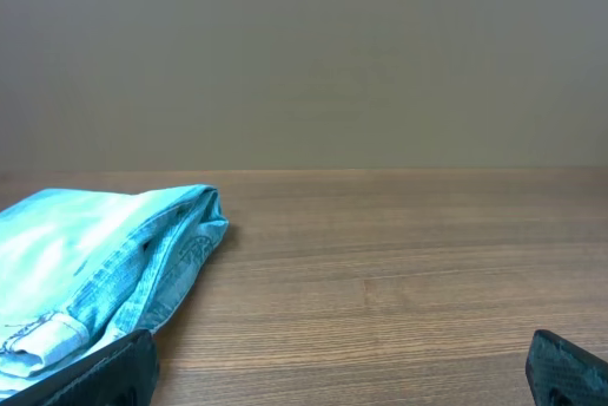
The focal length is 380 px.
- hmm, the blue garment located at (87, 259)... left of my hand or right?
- Left
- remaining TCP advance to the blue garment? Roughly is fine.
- ~20 cm
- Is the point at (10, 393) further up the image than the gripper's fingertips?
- No
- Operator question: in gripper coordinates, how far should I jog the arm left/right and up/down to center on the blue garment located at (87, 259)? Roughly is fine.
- 22 cm left, 10 cm down
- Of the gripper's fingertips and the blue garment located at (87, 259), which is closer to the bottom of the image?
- The gripper's fingertips
